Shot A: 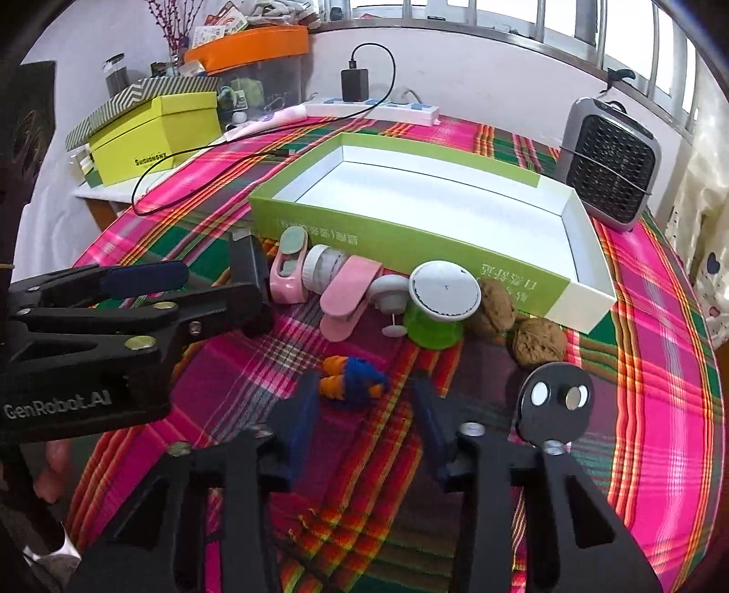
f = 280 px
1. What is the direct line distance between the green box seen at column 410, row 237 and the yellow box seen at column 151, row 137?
45.1 cm
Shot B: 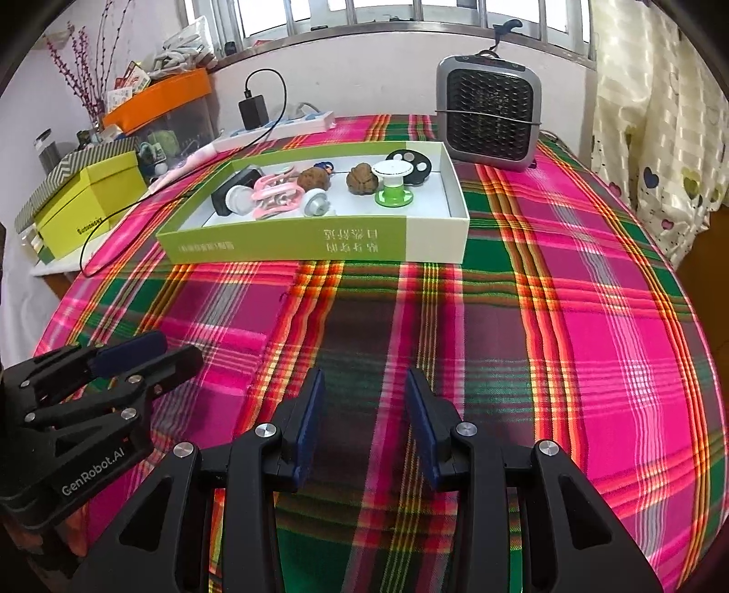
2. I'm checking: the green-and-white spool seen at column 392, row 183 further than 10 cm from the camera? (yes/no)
Yes
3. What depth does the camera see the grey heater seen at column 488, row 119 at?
22.5 cm
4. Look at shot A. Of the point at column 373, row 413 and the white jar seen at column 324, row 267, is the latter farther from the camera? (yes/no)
Yes
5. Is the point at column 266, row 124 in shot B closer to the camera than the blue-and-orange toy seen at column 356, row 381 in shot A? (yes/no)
No
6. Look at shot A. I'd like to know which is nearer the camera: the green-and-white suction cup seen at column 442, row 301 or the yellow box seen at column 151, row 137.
The green-and-white suction cup
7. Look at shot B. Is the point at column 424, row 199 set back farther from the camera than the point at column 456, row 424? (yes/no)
Yes
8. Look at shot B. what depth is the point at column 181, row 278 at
19.8 cm
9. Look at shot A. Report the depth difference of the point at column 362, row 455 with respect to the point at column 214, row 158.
-21.6 cm
